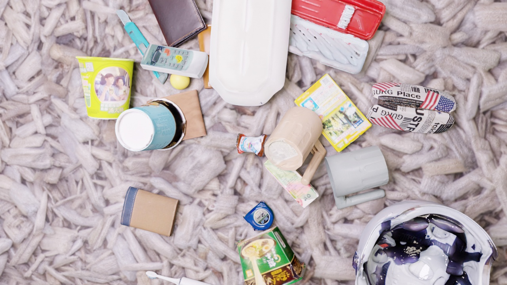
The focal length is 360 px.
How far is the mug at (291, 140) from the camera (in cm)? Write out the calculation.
Edges: (315, 113), (279, 168)
Physical span: about 12.9 cm
Span in pixels = sqrt((315 - 279)^2 + (168 - 113)^2) = 66 px
Distance = focal length * physical span / span in pixels = 360 * 12.9 / 66 = 70.4 cm
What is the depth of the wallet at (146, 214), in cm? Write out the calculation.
Edges: (123, 205), (175, 218)
Physical span: about 11.6 cm
Span in pixels = sqrt((175 - 123)^2 + (218 - 205)^2) = 54 px
Distance = focal length * physical span / span in pixels = 360 * 11.6 / 54 = 77.3 cm
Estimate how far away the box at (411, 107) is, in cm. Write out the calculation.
Edges: (369, 108), (453, 122)
Physical span: about 17.0 cm
Span in pixels = sqrt((453 - 369)^2 + (122 - 108)^2) = 85 px
Distance = focal length * physical span / span in pixels = 360 * 17.0 / 85 = 72.0 cm
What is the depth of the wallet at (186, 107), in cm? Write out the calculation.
Edges: (180, 92), (191, 138)
Physical span: about 10.1 cm
Span in pixels = sqrt((191 - 180)^2 + (138 - 92)^2) = 47 px
Distance = focal length * physical span / span in pixels = 360 * 10.1 / 47 = 77.4 cm
